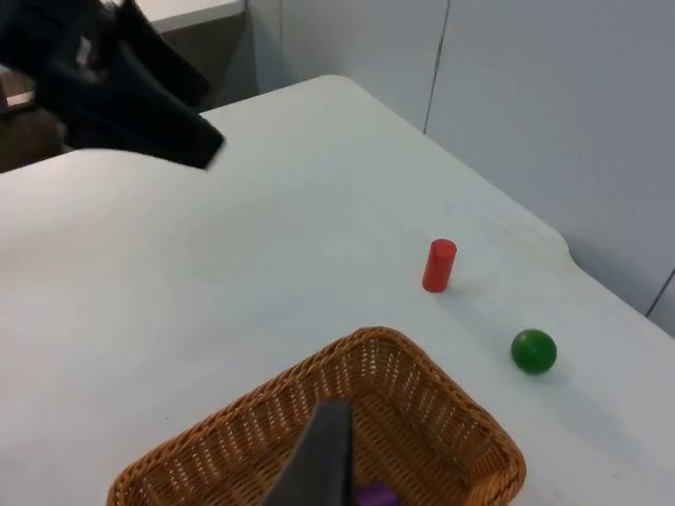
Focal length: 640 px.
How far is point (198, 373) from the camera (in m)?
0.643
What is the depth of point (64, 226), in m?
0.782
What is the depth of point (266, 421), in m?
0.567
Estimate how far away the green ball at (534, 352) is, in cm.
62.6
